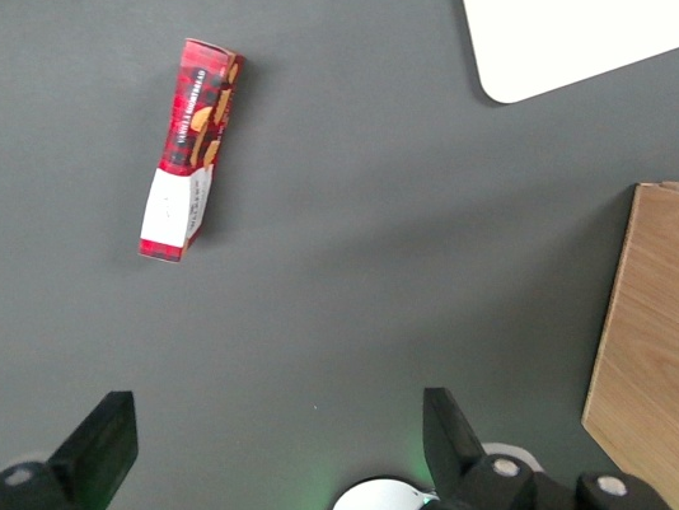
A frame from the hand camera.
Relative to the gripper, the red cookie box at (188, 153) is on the left.
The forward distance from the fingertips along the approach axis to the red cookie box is 12.7 inches.
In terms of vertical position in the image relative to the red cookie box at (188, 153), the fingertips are further down.
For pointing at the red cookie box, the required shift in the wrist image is up.
